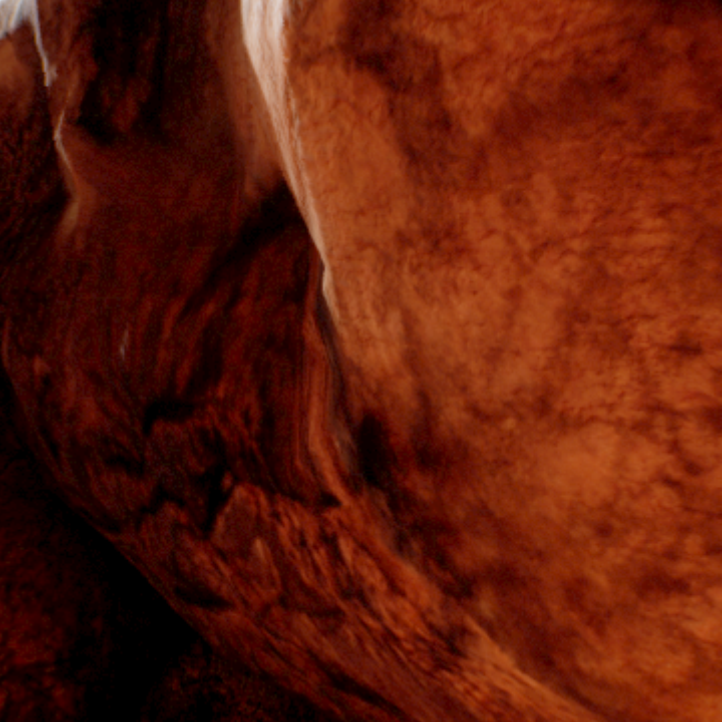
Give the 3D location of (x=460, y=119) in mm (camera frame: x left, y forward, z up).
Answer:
(-491, 3009, 1189)

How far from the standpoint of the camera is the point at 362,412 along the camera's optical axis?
14.2 ft

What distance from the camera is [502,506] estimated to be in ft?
12.1

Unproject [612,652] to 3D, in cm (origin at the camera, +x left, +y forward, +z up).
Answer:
(-144, 373, -164)

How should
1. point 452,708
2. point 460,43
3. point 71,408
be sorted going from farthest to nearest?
point 71,408 → point 452,708 → point 460,43

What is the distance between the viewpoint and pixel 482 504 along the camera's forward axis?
382 centimetres

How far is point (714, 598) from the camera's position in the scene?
124 inches

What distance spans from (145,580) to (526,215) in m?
11.8

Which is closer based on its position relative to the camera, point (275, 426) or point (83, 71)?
point (275, 426)

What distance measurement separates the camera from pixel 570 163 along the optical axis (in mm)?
2728

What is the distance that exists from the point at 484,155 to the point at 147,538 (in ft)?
23.1

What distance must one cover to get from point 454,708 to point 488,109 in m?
4.73

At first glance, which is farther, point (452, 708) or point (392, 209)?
point (452, 708)

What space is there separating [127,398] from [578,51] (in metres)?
5.87

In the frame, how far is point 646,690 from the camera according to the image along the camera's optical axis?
372cm

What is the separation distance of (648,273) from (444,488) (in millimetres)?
1922

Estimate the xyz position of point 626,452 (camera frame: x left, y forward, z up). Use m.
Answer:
(-1.29, 3.06, -0.43)

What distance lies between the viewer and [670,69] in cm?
232

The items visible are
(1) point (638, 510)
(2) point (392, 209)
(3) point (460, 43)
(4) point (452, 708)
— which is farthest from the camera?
(4) point (452, 708)

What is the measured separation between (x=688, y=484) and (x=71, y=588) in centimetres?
1147

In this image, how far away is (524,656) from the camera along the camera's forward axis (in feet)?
13.6

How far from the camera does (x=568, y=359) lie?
10.00 feet

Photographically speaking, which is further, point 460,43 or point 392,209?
point 392,209
